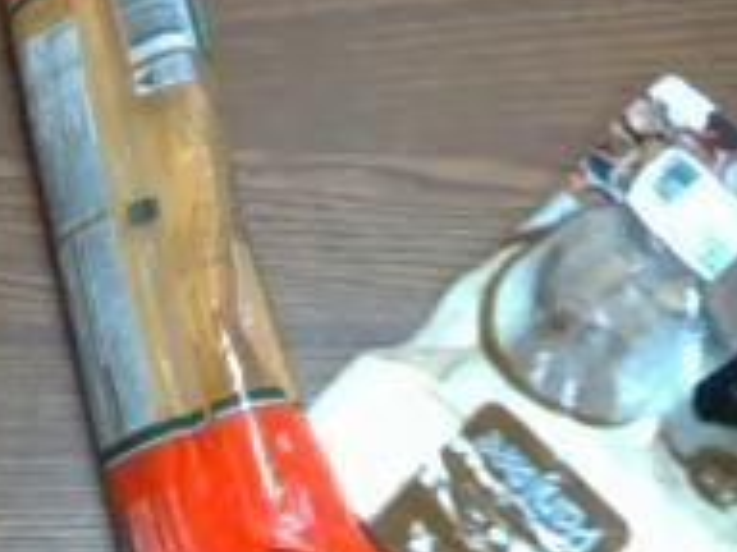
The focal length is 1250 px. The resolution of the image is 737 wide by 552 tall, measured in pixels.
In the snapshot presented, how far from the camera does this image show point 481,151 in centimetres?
51.9

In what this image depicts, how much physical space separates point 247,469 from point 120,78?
0.149 metres

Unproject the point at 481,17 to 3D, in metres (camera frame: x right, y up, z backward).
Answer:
(0.049, 0.114, -0.545)

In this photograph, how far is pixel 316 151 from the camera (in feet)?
1.648

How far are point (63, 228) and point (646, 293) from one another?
0.743 ft

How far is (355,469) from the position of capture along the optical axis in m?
0.457

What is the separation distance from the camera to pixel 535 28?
549mm

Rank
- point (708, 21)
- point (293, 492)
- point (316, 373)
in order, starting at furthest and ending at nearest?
point (708, 21) → point (316, 373) → point (293, 492)

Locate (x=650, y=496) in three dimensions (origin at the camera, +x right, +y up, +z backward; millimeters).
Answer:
(106, -83, -477)

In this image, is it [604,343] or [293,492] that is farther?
[604,343]

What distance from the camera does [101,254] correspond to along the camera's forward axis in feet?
1.411

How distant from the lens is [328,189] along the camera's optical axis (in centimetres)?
49.7

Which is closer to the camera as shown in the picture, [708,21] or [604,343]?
[604,343]

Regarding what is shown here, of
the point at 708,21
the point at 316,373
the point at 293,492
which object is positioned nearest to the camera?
the point at 293,492

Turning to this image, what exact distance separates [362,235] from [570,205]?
0.088 metres

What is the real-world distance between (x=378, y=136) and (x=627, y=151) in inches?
4.20

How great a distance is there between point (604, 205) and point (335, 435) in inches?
5.86

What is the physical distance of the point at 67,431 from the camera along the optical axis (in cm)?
44.0

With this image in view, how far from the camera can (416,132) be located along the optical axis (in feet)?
1.691

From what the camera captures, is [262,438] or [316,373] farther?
[316,373]

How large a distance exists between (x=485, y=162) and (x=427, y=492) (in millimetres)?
141

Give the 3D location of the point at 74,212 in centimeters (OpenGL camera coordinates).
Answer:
(-10.4, 2.3, -43.9)

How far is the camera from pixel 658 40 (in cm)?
56.1
